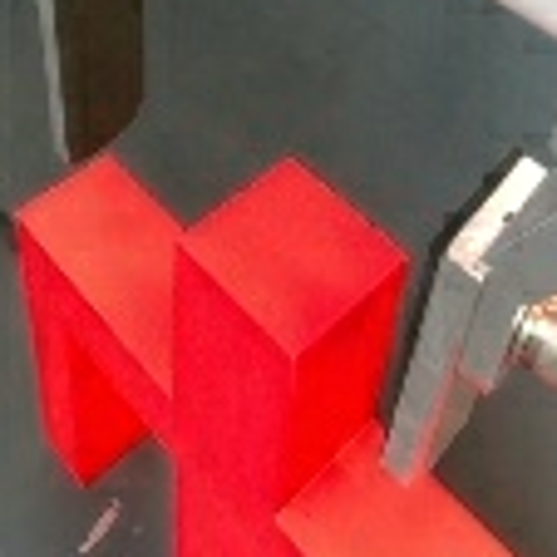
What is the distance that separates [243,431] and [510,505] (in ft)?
0.280

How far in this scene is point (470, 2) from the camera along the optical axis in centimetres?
22.6

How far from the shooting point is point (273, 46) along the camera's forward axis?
0.248 meters

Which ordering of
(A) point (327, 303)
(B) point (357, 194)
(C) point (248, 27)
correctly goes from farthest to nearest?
(C) point (248, 27), (B) point (357, 194), (A) point (327, 303)

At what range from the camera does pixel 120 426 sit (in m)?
0.230

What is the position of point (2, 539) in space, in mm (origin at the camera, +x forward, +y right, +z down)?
(215, -81, 57)

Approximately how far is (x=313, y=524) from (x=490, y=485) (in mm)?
70

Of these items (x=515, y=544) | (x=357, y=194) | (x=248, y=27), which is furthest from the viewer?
(x=248, y=27)

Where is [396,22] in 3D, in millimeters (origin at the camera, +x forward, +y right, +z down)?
(233, 33, -54)

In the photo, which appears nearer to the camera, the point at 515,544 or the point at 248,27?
the point at 515,544

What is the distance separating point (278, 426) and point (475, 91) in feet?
0.372

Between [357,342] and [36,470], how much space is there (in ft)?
0.424

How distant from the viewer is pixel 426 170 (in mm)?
222

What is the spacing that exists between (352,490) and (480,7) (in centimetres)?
11.8

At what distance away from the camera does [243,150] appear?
0.807ft

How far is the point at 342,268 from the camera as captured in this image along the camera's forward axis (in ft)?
0.463

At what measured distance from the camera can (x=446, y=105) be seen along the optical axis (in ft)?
0.732

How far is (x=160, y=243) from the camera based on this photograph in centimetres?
19.1

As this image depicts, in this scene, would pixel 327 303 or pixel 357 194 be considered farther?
pixel 357 194

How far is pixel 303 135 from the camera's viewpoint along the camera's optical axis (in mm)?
239

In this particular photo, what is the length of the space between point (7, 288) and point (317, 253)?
169 mm

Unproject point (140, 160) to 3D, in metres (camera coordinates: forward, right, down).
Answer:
(0.263, -0.047, -0.030)
